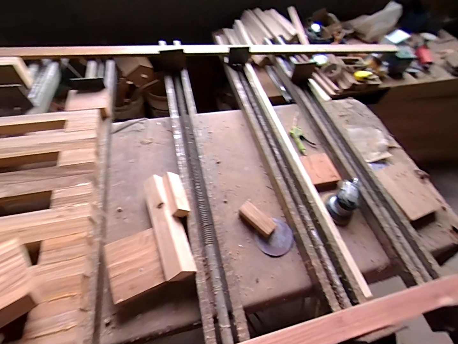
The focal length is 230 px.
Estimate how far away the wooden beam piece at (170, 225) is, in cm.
65.9
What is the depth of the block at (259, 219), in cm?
73.5
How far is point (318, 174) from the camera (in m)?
0.858
